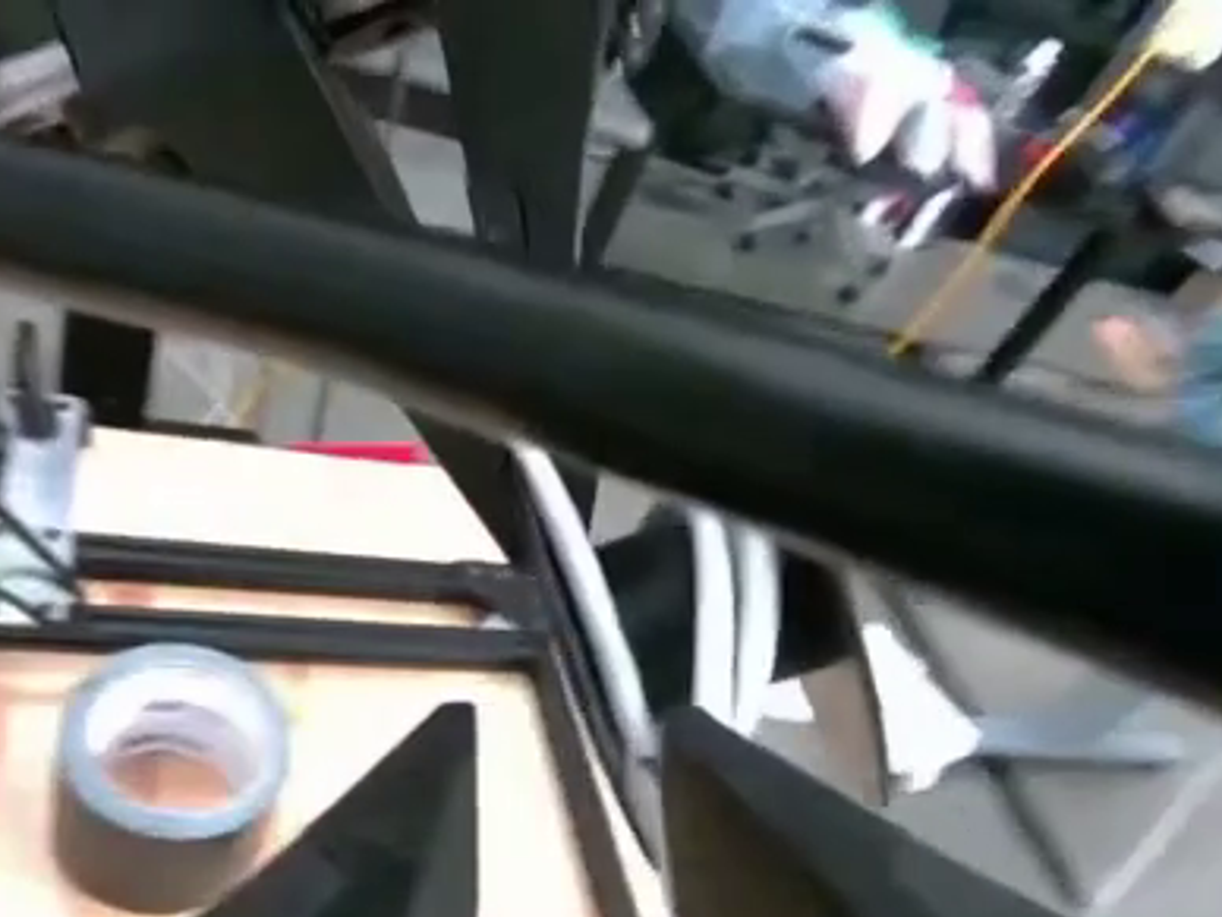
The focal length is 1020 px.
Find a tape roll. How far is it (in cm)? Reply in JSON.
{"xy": [168, 761], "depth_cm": 52.6}
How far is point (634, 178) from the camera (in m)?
2.32
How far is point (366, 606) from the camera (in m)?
0.65
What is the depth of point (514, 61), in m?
0.12
